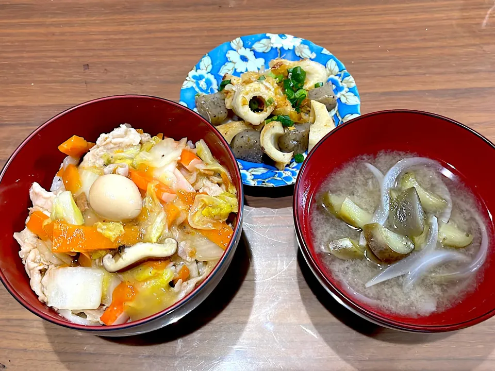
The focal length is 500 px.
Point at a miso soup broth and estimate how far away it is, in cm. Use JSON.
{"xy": [400, 233], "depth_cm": 26.7}
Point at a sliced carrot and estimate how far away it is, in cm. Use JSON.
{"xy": [77, 238], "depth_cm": 24.5}
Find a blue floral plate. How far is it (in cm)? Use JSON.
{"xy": [256, 60], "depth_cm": 36.6}
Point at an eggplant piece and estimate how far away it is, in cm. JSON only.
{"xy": [386, 243], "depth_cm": 25.5}
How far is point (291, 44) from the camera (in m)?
0.363
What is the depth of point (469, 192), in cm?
28.6
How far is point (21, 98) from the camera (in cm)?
35.8
